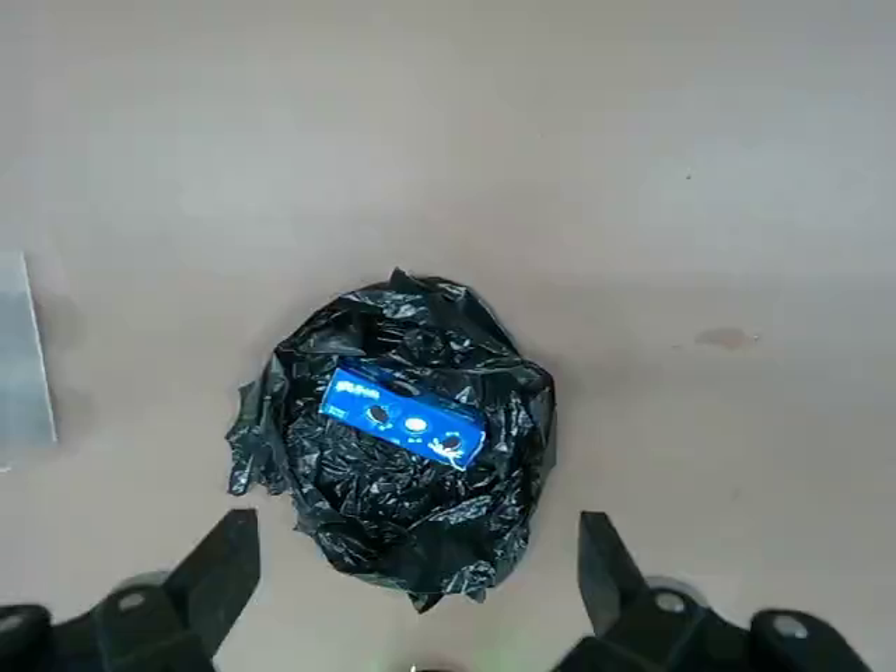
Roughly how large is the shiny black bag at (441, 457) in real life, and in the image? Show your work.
Real size ≈ 34.4 cm
Edge pixels: (283, 342), (530, 521)
Apparent size = √((530 - 283)² + (521 - 342)²) = 305 px
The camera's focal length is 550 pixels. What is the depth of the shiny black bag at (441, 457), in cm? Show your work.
Distance from the camera = focal length · real size / apparent size = 550 · 34.4 / 305 = 62.0 cm
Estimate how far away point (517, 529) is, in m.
0.623
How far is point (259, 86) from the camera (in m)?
0.575
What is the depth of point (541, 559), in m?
0.693
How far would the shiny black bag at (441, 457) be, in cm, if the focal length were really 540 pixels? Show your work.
Distance from the camera = focal length · real size / apparent size = 540 · 34.4 / 305 = 60.9 cm
